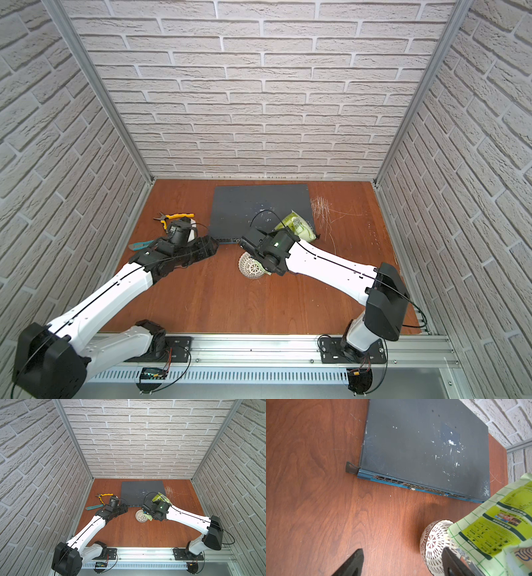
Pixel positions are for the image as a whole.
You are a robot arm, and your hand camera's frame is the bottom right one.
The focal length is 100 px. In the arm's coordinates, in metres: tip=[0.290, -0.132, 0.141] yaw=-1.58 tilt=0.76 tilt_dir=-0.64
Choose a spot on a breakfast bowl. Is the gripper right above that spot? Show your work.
Breakfast bowl: at (432, 541)
Going straight down, the gripper lands at: (372, 527)
Offset right in the picture ≈ 0.143 m
Offset up in the picture ≈ -0.042 m
Picture right, in the arm's axes = (cos(yaw), sin(yaw)) = (cos(-1.58), sin(-1.58)) = (-0.009, -1.000)
Picture up, in the arm's axes = (-sin(yaw), cos(yaw)) = (1.000, -0.009)
Move = offset right × picture right + offset up × picture up = 0.143 × (-0.009, -1.000) + (-0.042) × (1.000, -0.009) = (-0.043, -0.143) m
Goal = tip + move = (0.290, -0.132) + (-0.043, -0.143) = (0.247, -0.275) m
Distance to move = √((-0.043)² + (-0.143)²) = 0.149 m
Lined up (within 0.02 m)? 0.149 ≥ 0.02, so no
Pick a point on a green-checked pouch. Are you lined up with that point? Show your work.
Green-checked pouch: at (497, 525)
Going straight down, the gripper lands at: (372, 527)
Offset right in the picture ≈ 0.197 m
Offset up in the picture ≈ 0.006 m
Picture right, in the arm's axes = (cos(yaw), sin(yaw)) = (cos(-1.58), sin(-1.58)) = (-0.009, -1.000)
Picture up, in the arm's axes = (-sin(yaw), cos(yaw)) = (1.000, -0.009)
Move = offset right × picture right + offset up × picture up = 0.197 × (-0.009, -1.000) + 0.006 × (1.000, -0.009) = (0.004, -0.197) m
Goal = tip + move = (0.290, -0.132) + (0.004, -0.197) = (0.294, -0.329) m
Distance to move = √(0.004² + (-0.197)²) = 0.197 m
Lined up (within 0.02 m)? 0.197 ≥ 0.02, so no
